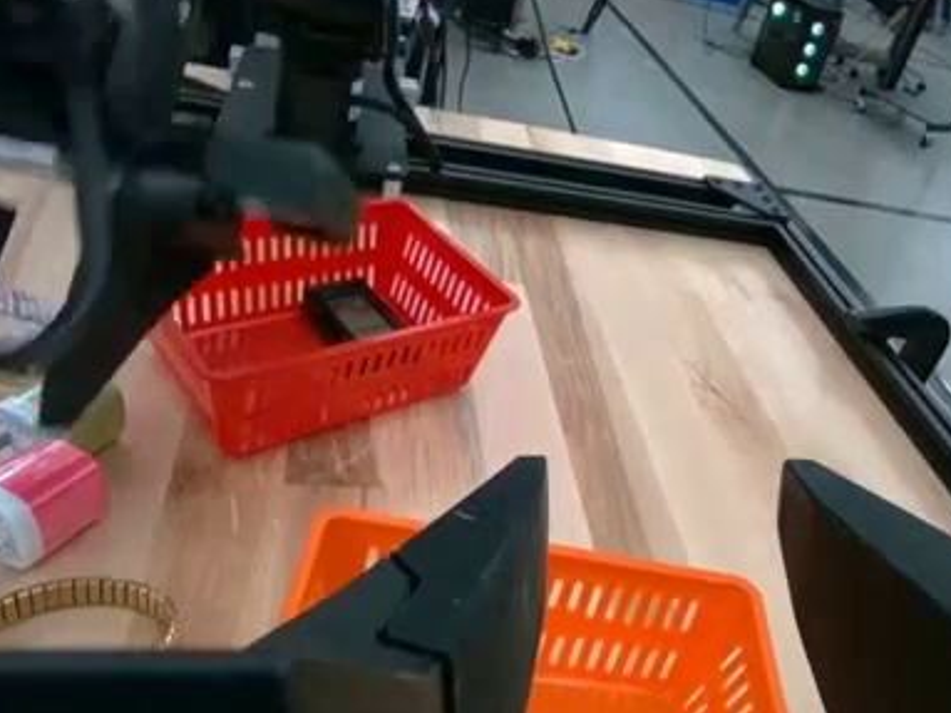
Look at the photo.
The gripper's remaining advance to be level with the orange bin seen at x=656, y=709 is one hundred thirty-five millimetres.
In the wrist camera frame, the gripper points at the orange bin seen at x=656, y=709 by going down.
